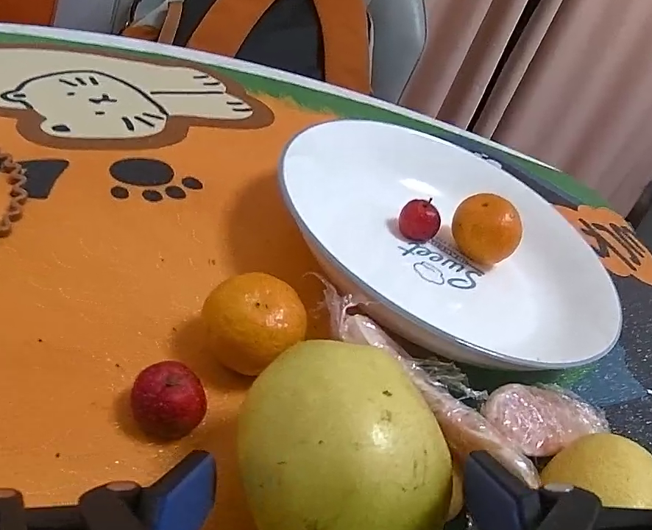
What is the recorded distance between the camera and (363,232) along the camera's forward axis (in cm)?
30.5

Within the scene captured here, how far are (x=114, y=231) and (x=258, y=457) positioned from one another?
157 mm

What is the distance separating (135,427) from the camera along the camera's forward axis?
0.583 ft

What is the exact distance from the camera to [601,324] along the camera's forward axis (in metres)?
0.269

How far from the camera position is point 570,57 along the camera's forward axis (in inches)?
59.49

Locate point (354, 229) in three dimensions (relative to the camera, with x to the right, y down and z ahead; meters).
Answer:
(0.015, -0.020, 0.302)

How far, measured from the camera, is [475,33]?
4.815 feet

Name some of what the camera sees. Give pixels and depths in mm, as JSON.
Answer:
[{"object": "backpack", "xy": [274, 15], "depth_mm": 700}, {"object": "small red fruit", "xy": [419, 218], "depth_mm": 313}, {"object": "white plate", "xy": [348, 185], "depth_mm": 322}, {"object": "tangerine", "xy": [486, 227], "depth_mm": 309}]

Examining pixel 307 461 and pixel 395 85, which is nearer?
pixel 307 461

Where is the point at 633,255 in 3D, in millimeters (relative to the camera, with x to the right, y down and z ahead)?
(289, -16, 461)

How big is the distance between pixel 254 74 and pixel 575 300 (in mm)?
332

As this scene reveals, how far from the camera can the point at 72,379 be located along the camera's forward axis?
0.602 ft

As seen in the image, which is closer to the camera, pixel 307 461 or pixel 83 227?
pixel 307 461

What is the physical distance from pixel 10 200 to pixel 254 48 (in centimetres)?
50.8

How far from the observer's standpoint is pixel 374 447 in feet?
0.432

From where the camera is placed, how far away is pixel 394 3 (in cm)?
76.7

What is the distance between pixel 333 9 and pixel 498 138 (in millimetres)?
1120

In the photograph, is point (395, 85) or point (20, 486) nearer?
point (20, 486)
